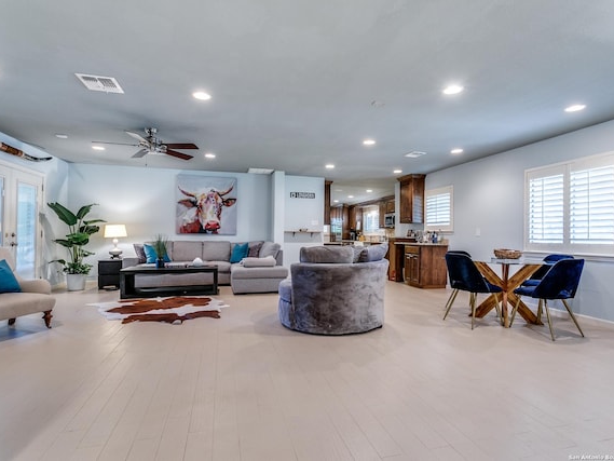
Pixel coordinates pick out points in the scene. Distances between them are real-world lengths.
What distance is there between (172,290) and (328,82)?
180 inches

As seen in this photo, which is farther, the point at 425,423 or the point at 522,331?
the point at 522,331

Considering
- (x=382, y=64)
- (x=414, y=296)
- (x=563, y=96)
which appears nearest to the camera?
(x=382, y=64)

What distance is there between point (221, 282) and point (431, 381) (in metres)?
5.19

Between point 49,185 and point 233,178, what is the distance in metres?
3.54

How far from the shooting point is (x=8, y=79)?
10.8 ft

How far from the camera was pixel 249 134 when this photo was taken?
498 cm

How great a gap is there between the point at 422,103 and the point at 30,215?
658 cm

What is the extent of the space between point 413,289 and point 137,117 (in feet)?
18.2

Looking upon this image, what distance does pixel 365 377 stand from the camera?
258cm

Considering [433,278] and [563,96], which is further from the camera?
[433,278]

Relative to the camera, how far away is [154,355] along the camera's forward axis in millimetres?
3050

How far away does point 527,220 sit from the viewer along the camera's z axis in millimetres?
5180

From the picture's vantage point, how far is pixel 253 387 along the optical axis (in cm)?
242

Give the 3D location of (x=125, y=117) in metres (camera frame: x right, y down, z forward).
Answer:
(-2.26, -1.42, 4.31)

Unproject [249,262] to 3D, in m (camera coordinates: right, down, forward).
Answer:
(-1.01, 0.58, 6.06)

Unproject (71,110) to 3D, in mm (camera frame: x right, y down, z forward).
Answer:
(-2796, -1425, 4119)

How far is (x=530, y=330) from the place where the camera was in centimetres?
388

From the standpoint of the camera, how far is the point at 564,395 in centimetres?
227

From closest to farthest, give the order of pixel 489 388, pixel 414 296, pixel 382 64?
pixel 489 388 < pixel 382 64 < pixel 414 296

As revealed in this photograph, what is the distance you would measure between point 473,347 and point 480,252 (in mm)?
3360

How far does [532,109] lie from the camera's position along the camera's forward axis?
3.75 m

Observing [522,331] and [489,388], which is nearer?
[489,388]
